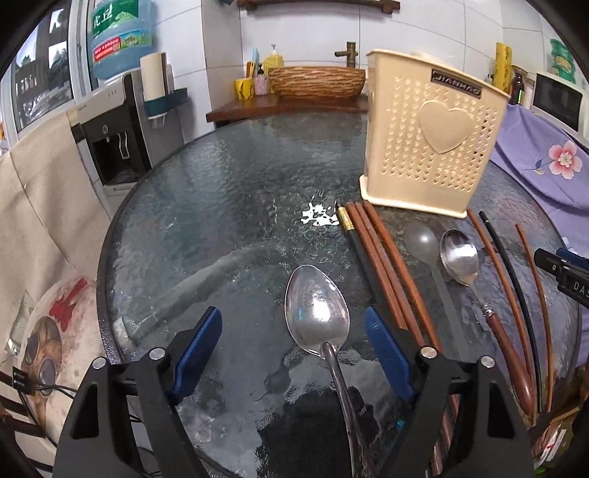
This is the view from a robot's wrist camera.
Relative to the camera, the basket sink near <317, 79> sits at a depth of 59.3 centimeters.
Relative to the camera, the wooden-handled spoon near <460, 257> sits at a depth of 14.6 centimeters.
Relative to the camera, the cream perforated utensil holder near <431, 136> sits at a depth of 15.7 centimeters.
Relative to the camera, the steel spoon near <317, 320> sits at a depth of 12.0 centimeters.
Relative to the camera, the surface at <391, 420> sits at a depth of 8.8 centimeters.
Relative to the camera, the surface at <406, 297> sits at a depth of 14.4 centimeters.
